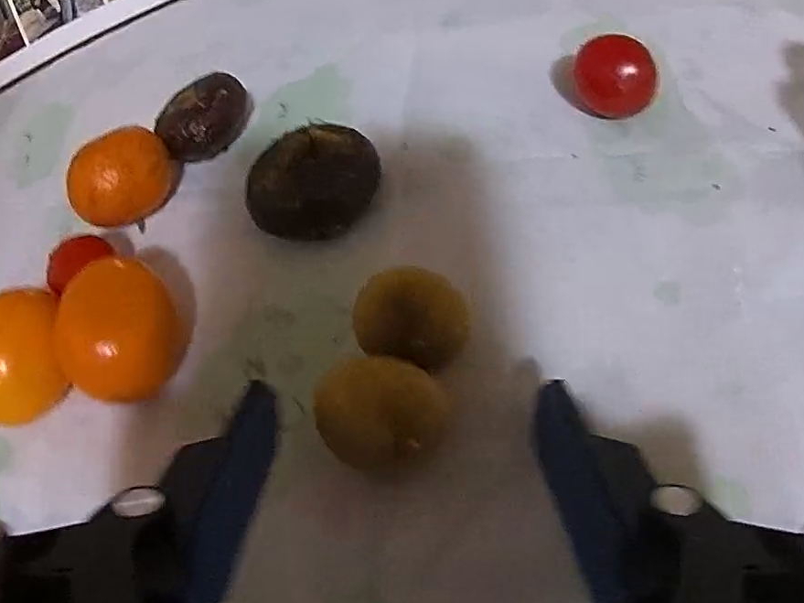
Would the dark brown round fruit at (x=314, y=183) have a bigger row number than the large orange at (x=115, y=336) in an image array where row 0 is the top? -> No
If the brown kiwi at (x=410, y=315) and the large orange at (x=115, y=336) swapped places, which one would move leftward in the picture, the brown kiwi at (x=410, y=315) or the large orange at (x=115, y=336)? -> The brown kiwi
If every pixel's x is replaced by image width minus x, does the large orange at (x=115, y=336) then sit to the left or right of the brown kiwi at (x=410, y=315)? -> Right
